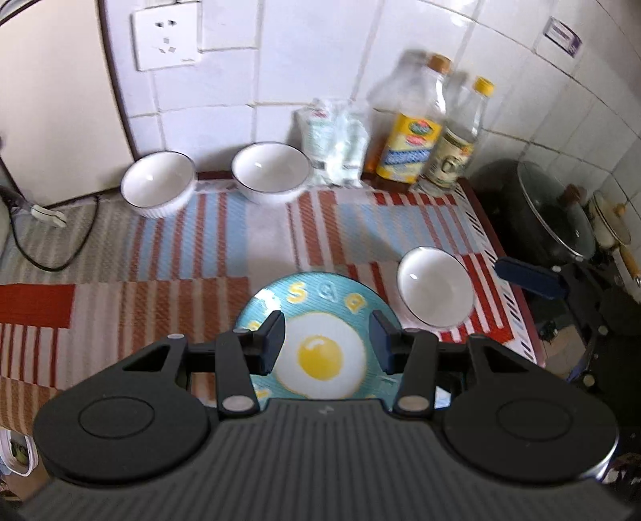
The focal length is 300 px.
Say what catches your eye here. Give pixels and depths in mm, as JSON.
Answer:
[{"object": "shallow white ceramic bowl", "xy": [434, 285], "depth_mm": 420}, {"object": "round teal plate", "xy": [320, 296], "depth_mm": 365}]

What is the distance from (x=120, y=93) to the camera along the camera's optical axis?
0.297 meters

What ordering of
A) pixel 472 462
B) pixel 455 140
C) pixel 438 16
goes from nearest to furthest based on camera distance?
pixel 472 462
pixel 438 16
pixel 455 140

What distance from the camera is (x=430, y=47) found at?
33.4 cm

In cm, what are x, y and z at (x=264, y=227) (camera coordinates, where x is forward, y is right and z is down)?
(44.5, -8.7, -3.5)

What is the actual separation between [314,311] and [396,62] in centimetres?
36.1

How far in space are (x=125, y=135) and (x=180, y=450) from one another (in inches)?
17.68

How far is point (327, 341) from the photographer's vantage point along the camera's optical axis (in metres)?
0.352

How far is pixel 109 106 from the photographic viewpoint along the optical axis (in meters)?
0.289

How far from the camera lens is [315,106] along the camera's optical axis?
1.323 feet

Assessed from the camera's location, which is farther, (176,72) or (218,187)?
(218,187)

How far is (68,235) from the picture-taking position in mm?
370

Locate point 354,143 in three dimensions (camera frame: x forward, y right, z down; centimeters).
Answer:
(45.1, 5.1, -16.8)

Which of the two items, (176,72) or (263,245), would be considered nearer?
(176,72)

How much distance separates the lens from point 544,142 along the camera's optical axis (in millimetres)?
500

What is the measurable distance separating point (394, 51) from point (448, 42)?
0.287ft

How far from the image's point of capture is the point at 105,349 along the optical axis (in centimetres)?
30.0

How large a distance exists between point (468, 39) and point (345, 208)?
34.4 cm
